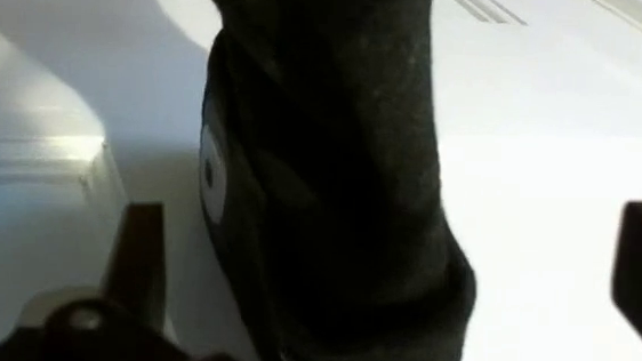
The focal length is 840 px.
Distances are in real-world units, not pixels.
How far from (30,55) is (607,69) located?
0.408 metres

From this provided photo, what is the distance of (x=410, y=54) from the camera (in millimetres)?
206

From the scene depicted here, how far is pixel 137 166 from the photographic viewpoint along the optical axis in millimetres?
374

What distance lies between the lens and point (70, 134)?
378mm

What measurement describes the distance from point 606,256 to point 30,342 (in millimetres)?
384

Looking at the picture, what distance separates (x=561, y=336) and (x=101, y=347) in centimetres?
30.9

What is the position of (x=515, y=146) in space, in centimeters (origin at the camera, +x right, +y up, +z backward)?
(10.9, 2.0, -49.1)

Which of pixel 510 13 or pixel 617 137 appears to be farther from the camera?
pixel 510 13

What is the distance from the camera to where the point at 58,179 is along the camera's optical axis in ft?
1.215

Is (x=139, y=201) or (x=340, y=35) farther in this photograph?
(x=139, y=201)

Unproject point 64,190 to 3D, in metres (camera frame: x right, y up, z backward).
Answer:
(-0.115, -0.004, -0.366)

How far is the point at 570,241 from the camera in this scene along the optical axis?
1.484 ft

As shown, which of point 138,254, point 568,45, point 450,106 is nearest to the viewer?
point 138,254

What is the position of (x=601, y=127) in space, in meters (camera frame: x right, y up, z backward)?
(0.170, 0.033, -0.532)

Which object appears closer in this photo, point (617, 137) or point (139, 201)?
point (139, 201)

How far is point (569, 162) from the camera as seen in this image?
0.509 m

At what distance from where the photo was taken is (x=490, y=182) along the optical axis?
0.484 metres

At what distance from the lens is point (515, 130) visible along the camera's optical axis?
500 millimetres

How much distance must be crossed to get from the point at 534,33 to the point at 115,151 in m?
0.391

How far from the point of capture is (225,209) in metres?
0.299

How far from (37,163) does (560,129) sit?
307 mm

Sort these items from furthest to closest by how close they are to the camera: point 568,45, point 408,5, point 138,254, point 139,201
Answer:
point 568,45, point 139,201, point 408,5, point 138,254

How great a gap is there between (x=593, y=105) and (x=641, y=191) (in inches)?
2.64
